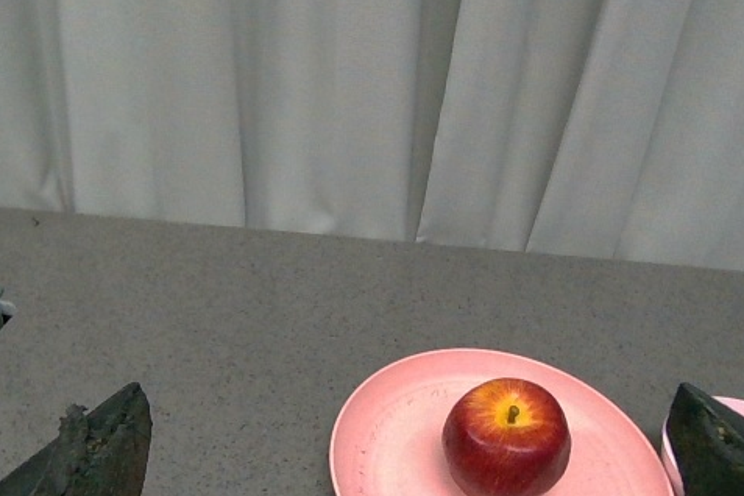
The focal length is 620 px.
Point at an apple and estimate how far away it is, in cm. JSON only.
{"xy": [507, 440], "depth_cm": 37.7}
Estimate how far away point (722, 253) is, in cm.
71.3
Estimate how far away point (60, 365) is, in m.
0.52
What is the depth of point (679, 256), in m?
0.71
